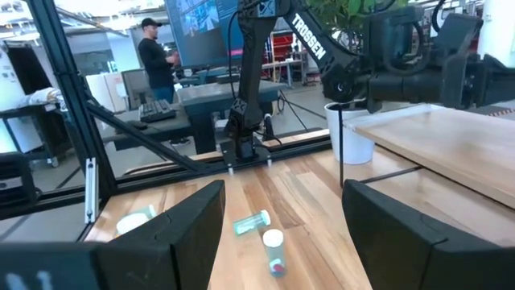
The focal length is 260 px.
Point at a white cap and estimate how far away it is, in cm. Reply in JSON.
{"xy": [272, 237], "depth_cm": 34.6}
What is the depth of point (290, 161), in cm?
71.6
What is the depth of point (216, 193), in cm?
8.9
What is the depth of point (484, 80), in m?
0.293
